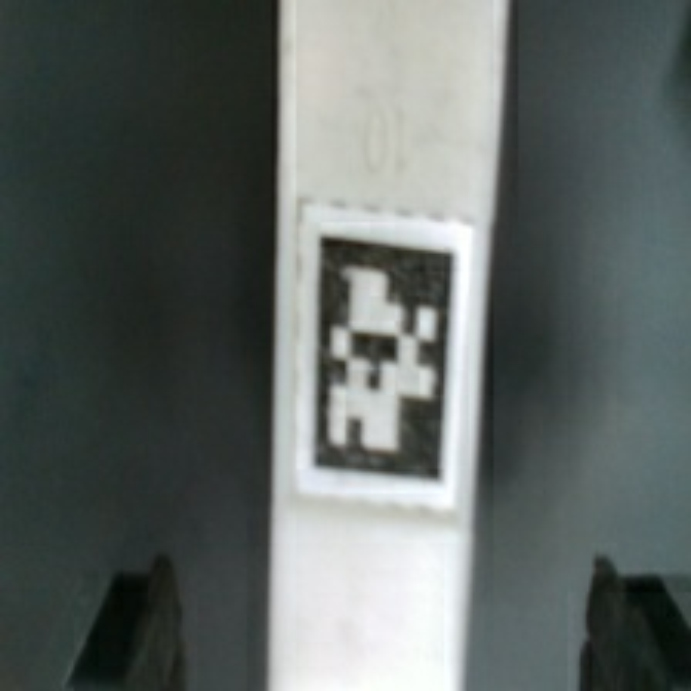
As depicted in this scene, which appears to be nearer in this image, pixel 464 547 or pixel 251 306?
pixel 464 547

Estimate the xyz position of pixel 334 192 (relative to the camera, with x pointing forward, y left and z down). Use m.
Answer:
(0.068, 0.002, -0.012)

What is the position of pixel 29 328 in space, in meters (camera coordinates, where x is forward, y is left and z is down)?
(0.098, 0.064, -0.001)

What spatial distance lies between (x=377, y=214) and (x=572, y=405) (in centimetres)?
6.1

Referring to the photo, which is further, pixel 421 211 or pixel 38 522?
pixel 38 522

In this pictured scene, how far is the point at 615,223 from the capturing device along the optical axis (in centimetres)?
10.2

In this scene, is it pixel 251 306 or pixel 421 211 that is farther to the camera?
pixel 251 306

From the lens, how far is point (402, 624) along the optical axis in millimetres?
77

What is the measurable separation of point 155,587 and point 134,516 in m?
0.034

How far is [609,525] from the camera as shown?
4.35 inches

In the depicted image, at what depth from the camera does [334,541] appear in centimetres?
7.5

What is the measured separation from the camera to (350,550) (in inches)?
2.95

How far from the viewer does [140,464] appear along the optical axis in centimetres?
10.3

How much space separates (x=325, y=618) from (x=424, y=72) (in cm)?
4.8

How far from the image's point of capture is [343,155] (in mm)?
67

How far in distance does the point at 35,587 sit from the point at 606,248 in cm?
12.8

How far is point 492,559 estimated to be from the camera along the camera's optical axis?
0.361 feet

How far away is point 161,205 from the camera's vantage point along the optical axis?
0.096 meters

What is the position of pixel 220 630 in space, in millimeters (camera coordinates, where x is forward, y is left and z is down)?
(108, 29, 36)

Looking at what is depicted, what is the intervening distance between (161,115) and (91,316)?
0.027 meters

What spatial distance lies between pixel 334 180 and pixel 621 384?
7.4 centimetres
